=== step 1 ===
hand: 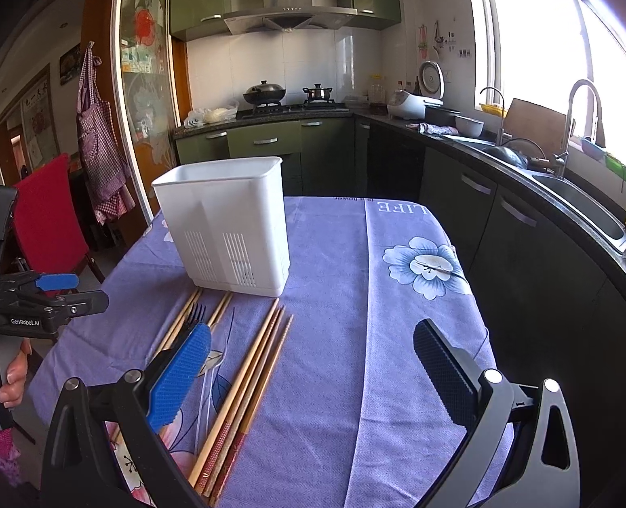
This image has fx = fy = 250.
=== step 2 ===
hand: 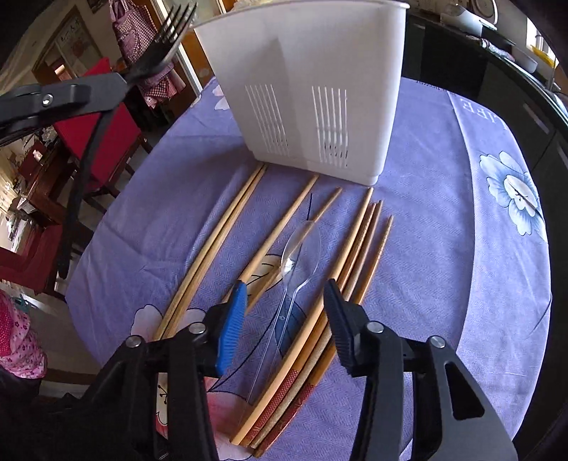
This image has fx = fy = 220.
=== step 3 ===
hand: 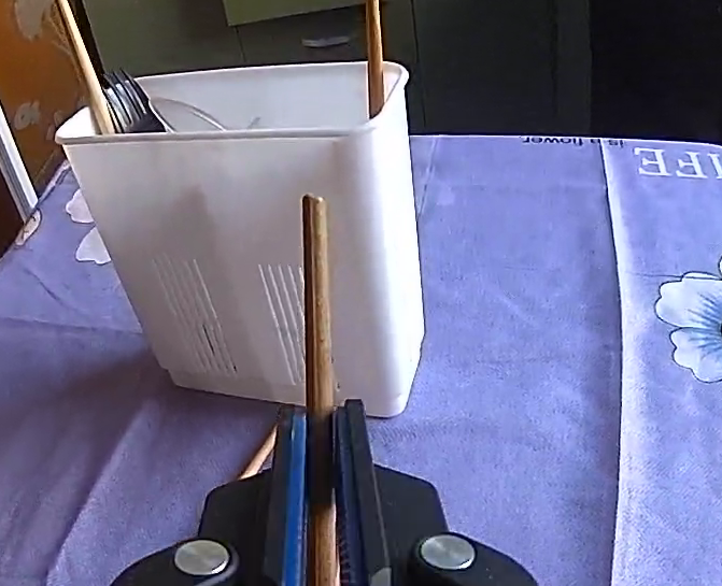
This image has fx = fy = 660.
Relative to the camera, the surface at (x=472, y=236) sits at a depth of 427 mm.
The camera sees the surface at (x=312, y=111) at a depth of 277 mm.
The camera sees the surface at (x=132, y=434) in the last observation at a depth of 329 mm.
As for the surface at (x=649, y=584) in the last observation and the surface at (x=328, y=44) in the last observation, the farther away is the surface at (x=328, y=44) in the last observation.
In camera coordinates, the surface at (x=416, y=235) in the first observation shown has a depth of 402 mm.
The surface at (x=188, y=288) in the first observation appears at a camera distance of 317 mm.
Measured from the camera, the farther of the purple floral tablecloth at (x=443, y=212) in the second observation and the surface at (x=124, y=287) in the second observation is the surface at (x=124, y=287) in the second observation.
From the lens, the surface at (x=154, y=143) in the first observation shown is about 1180 mm away.
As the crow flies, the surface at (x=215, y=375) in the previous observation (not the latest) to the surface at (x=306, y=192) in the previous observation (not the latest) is 163 mm.
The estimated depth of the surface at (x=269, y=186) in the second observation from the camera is 208 mm.
